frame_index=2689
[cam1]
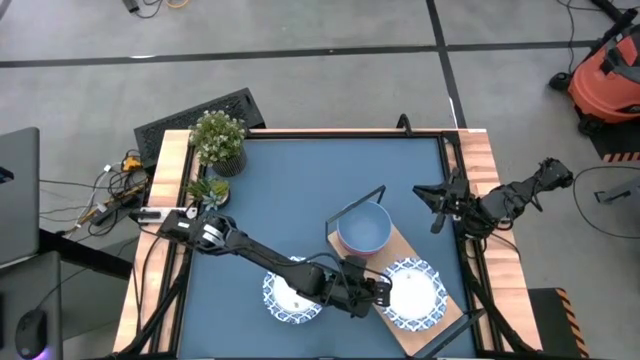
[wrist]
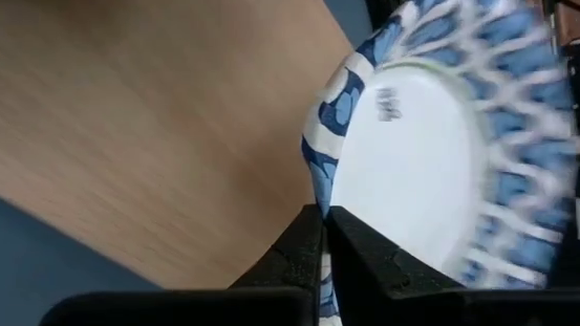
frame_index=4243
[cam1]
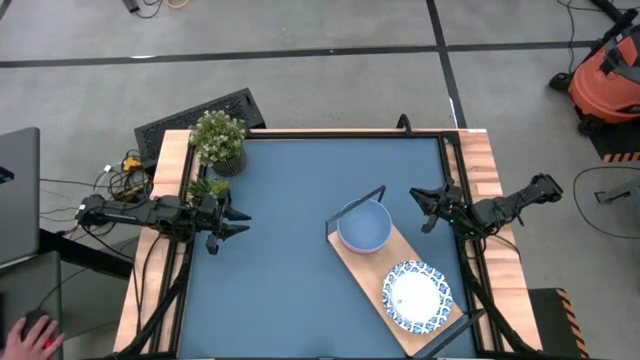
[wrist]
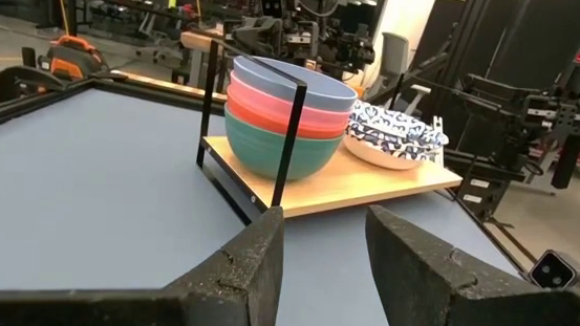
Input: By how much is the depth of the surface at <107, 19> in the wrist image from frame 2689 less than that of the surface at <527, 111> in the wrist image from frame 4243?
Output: 63.8 centimetres.
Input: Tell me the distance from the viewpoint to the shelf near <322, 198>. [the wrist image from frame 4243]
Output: 40.9 centimetres.
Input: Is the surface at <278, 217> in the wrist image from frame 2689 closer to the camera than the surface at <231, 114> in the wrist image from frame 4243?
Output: Yes.
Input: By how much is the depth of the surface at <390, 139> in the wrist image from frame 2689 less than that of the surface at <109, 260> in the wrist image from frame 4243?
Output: 13.9 centimetres.
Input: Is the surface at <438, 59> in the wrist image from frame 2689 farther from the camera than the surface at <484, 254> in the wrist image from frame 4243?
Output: No.
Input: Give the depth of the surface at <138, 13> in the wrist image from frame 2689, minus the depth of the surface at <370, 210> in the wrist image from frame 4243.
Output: 3.6 centimetres.
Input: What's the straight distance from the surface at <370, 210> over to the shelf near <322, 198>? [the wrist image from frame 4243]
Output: 30.9 centimetres.
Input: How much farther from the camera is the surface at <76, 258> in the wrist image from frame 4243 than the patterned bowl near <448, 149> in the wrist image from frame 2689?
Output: 11.3 centimetres.
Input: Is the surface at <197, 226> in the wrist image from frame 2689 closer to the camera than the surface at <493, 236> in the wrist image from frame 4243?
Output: Yes.
